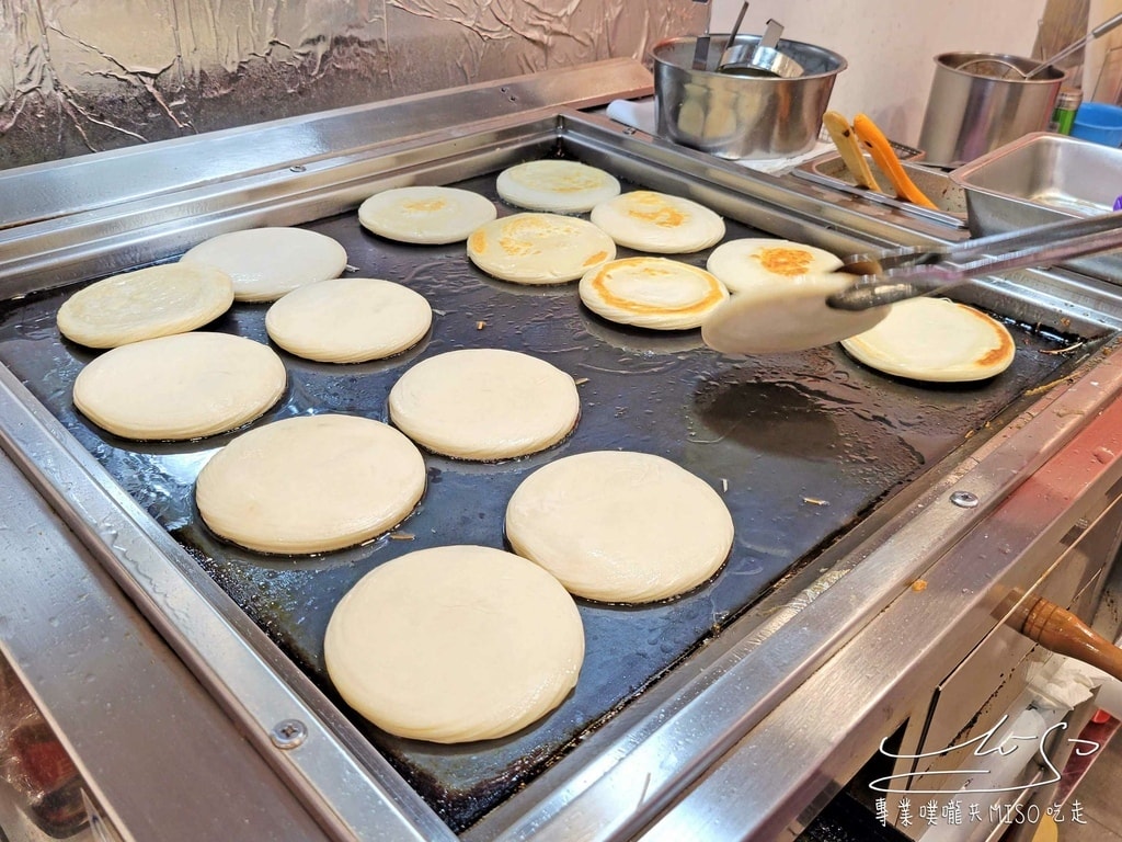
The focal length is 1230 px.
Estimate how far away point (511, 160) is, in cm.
148.5
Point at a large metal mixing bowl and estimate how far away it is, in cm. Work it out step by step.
Location: (742, 100)
Endpoints: (654, 93), (827, 102)
Size in pixels = √((827 - 654)² + (102 - 93)²) = 173 px
True size ≈ 19.5 cm
Depth = focal length · true size / size in pixels = 1230 · 19.5 / 173 = 138.6 cm
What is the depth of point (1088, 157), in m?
1.42
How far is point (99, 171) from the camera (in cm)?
121.4
